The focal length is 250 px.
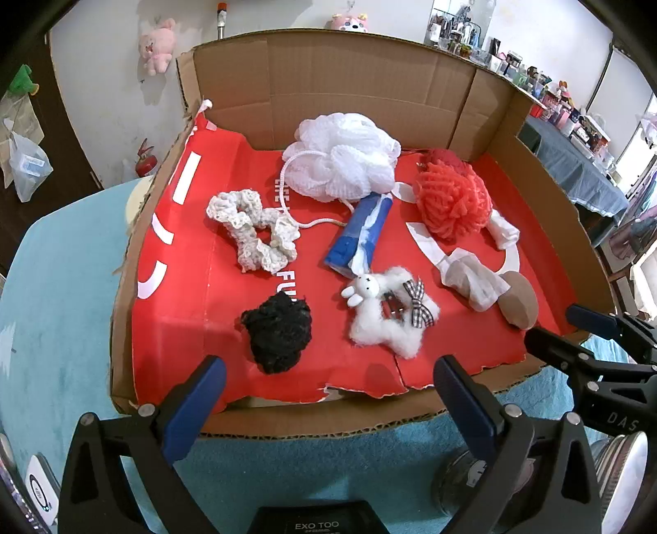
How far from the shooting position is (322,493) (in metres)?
0.113

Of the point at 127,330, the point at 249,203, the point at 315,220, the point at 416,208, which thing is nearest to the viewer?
the point at 127,330

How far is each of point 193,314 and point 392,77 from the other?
0.270 metres

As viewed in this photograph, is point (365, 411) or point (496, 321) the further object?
point (496, 321)

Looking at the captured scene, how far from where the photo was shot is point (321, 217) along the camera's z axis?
0.663 feet

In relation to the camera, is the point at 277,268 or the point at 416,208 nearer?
the point at 277,268

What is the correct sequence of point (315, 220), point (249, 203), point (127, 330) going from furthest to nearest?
point (315, 220) → point (249, 203) → point (127, 330)

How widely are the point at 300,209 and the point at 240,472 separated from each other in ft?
0.661

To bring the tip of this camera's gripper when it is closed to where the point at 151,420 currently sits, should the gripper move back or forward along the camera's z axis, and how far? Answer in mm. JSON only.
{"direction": "back", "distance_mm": 74}

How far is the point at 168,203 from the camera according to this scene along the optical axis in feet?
0.469

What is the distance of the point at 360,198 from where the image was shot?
0.621 feet

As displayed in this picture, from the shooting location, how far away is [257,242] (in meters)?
0.155

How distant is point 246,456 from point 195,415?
0.072 meters

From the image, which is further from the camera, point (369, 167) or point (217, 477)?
point (369, 167)

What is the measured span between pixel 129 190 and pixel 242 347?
0.827 feet

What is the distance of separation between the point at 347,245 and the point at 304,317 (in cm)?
6.3

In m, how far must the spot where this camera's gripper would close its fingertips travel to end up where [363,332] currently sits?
0.028

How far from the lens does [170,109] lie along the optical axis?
30.10 inches

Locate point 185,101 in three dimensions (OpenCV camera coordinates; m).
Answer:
(-0.122, -0.157, 0.146)

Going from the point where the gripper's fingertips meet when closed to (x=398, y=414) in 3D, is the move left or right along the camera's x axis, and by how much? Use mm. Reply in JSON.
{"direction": "right", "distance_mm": 34}

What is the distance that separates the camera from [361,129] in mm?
164

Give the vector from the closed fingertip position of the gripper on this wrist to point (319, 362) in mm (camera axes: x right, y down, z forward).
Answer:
(-5, 12, 18)

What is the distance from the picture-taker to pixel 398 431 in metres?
0.135

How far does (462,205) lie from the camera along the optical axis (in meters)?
0.162

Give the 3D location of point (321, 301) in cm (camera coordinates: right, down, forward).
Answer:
(-0.5, 1.1, 16.8)

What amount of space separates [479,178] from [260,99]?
210mm

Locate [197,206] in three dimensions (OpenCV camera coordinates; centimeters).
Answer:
(-9.9, -5.9, 16.5)
